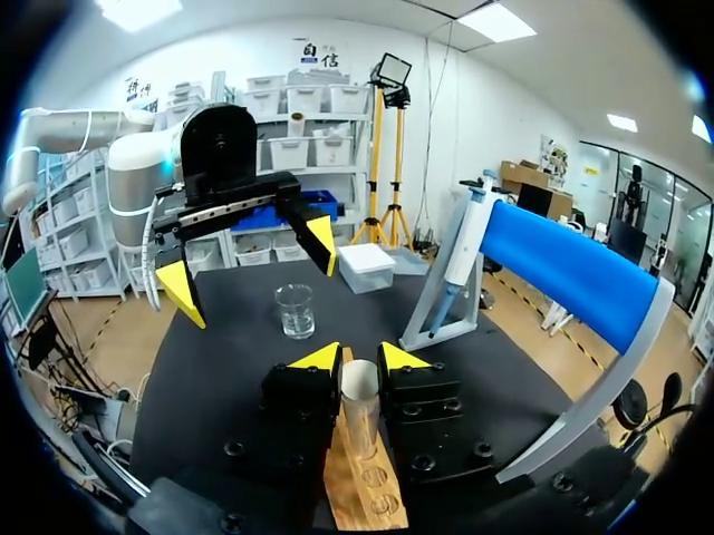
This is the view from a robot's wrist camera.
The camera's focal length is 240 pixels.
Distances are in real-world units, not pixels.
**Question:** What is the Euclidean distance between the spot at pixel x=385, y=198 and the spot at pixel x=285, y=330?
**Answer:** 219.4 centimetres

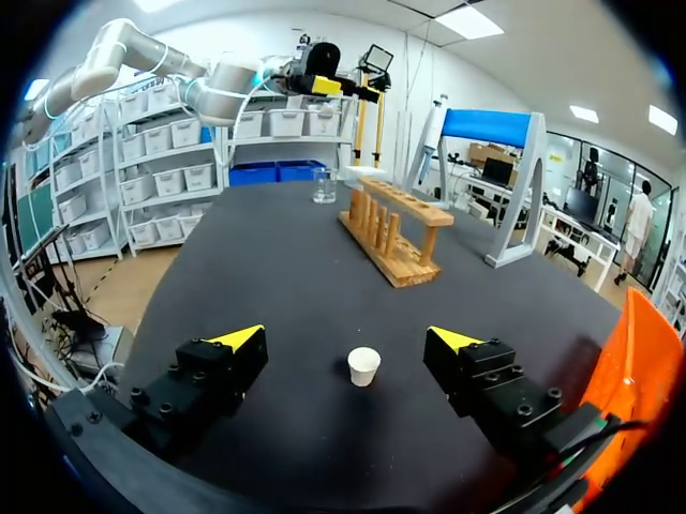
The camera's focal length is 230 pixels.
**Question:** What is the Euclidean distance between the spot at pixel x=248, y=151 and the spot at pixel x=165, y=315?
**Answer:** 235.1 centimetres

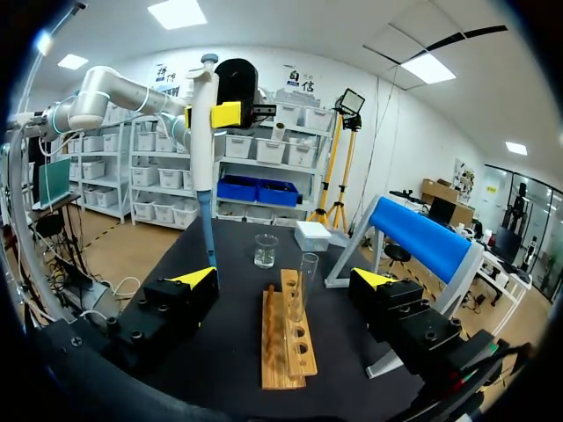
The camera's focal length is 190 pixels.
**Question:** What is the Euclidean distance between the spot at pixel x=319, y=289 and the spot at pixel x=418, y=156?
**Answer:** 326.9 centimetres

